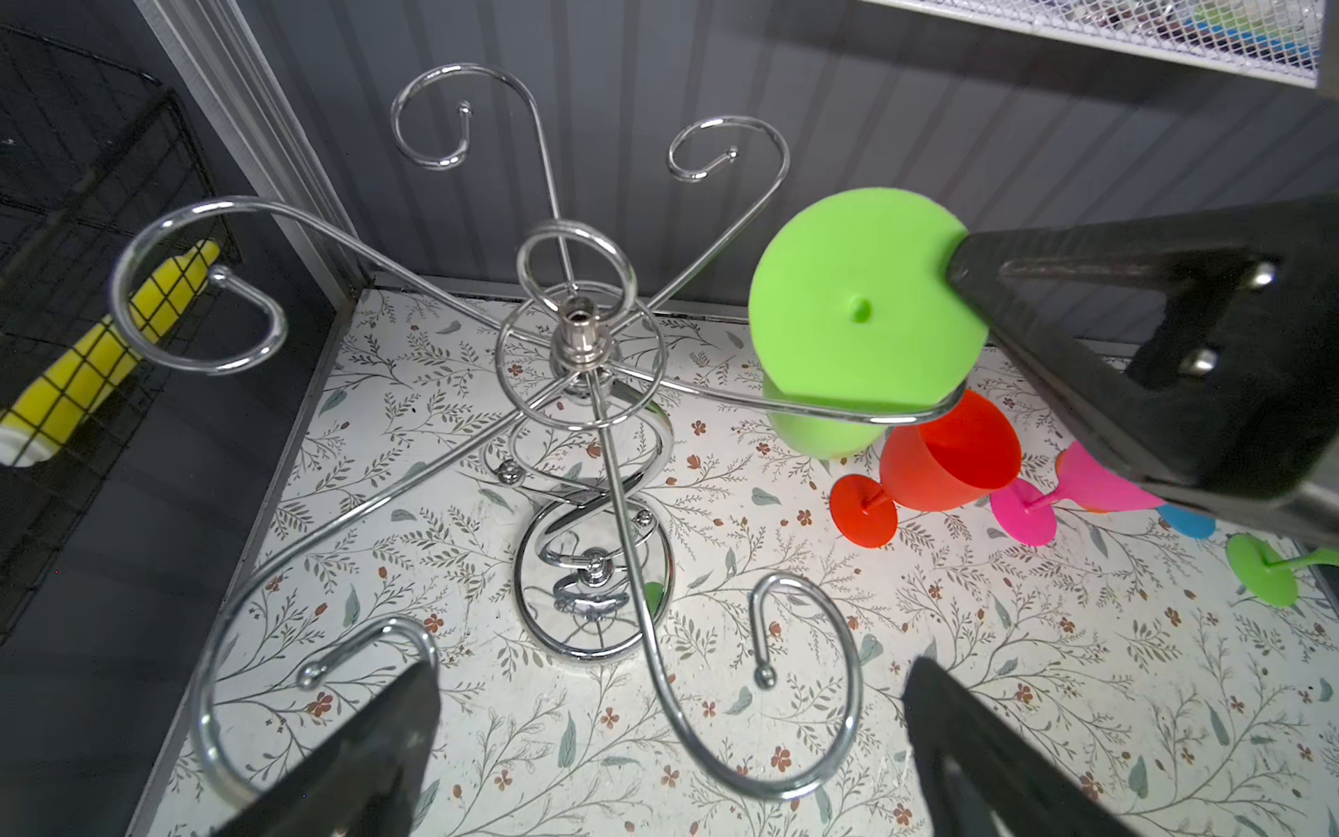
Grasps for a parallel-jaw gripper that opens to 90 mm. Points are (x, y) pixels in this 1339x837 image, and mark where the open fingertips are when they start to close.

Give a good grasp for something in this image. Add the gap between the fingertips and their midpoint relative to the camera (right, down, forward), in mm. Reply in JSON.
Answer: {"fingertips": [[731, 696], [780, 643]], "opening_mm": 61, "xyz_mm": [74, 200, 403]}

